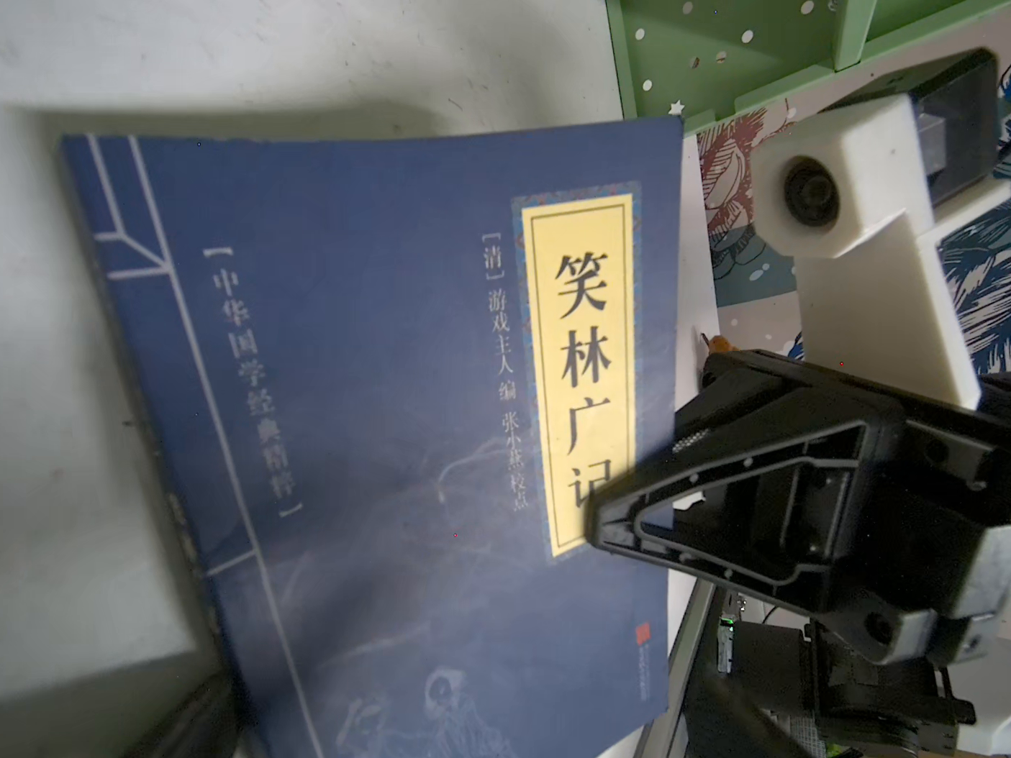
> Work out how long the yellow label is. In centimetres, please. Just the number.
7.5
